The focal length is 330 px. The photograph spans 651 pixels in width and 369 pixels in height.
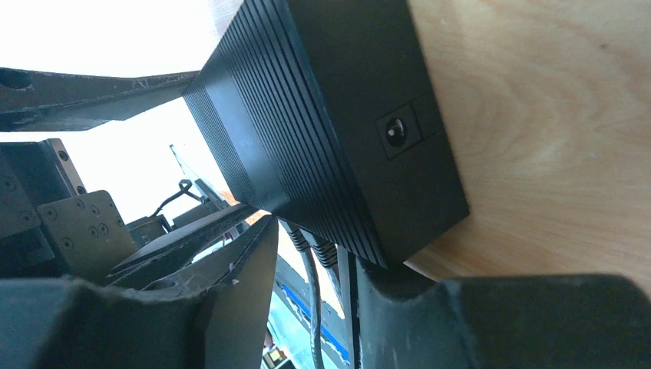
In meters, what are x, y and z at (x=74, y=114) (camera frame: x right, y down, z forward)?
(-0.106, -0.029, 0.139)

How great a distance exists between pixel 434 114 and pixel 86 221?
0.541 ft

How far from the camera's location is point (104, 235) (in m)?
0.164

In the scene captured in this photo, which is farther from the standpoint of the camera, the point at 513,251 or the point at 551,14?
the point at 513,251

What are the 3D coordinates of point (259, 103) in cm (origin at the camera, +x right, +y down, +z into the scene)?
(-1.8, -2.3, 9.7)

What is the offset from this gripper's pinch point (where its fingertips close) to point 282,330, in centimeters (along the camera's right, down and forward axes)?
(-6.4, 24.5, 43.4)

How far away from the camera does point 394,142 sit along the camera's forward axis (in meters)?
0.074

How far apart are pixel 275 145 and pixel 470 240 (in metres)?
0.062

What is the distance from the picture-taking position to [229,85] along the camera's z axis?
11.2cm

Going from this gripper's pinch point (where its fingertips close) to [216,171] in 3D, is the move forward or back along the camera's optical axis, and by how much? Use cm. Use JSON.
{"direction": "forward", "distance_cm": 22.7}

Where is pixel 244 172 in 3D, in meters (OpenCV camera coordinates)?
(-0.034, -0.004, 0.146)

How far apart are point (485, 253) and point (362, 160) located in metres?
0.045

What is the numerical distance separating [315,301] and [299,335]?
0.277 m

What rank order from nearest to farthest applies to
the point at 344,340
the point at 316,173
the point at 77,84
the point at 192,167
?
the point at 316,173
the point at 77,84
the point at 344,340
the point at 192,167

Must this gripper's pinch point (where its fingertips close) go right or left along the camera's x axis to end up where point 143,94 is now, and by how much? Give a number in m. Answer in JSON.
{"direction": "left", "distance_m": 0.077}

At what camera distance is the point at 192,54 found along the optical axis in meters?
0.230

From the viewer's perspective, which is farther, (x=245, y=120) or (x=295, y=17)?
(x=245, y=120)

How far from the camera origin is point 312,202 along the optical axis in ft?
0.321

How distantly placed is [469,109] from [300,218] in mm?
65

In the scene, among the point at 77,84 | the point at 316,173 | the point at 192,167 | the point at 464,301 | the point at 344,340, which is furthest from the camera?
the point at 192,167

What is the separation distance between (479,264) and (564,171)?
0.040 meters

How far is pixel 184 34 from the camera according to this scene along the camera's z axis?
0.732 feet

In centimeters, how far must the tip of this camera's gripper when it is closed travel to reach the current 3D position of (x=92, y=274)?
10.2

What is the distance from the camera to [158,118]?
672 mm

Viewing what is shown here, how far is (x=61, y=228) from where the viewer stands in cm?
14.3

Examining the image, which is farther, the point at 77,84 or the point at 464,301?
the point at 77,84

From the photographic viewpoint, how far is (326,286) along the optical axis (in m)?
0.228
